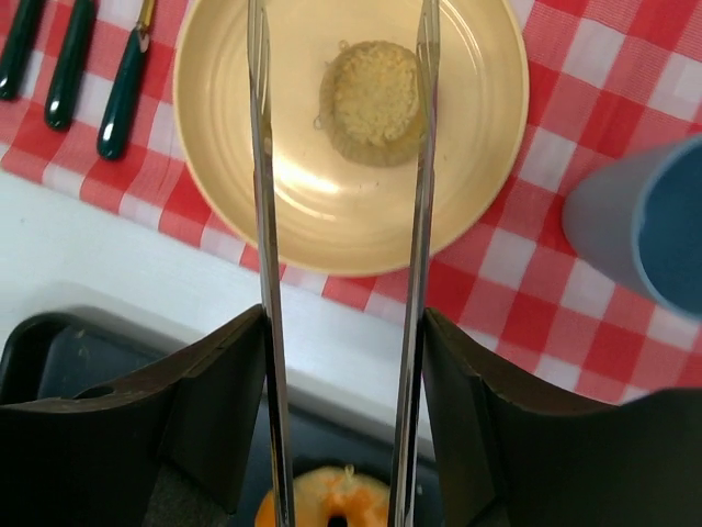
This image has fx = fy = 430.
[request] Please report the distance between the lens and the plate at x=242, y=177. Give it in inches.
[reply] 10.4in.
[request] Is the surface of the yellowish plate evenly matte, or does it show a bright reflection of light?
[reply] A bright reflection
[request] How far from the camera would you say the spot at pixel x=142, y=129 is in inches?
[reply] 10.8in.
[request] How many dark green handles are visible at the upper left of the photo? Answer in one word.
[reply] Three
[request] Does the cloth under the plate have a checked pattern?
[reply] Yes, it's checked
